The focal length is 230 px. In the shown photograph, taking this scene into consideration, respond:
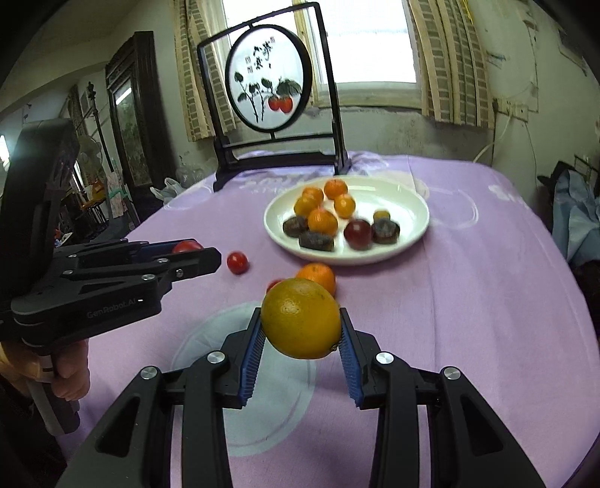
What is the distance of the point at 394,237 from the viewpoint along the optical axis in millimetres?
286

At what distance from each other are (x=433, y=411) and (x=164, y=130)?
1.874m

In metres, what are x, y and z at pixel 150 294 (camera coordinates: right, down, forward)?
(-0.067, 0.017, 0.086)

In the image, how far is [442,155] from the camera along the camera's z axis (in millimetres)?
903

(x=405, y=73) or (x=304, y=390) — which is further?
(x=405, y=73)

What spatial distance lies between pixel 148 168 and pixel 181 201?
1.198 meters

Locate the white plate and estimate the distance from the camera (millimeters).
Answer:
[416,232], 279 millimeters

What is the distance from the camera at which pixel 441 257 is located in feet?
0.870

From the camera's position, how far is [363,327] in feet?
0.711

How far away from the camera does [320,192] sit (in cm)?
39.9

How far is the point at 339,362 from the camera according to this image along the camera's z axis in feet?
0.628

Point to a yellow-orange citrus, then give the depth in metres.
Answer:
(301, 318), 0.096 metres

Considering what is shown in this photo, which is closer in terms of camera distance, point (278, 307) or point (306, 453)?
point (278, 307)

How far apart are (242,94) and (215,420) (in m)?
0.675

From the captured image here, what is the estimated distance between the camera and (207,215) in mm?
471

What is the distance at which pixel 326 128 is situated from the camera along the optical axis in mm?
1045

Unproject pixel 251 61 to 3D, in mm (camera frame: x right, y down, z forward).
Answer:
(-124, -481, 413)

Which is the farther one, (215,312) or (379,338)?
(215,312)

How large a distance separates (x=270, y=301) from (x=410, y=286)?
199mm
